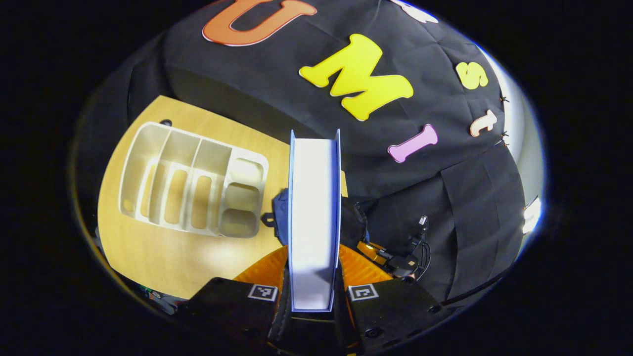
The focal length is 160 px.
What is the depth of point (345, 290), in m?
0.069
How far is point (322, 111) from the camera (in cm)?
52.2
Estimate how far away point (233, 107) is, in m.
0.459
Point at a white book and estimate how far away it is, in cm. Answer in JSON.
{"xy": [315, 154], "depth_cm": 12.6}
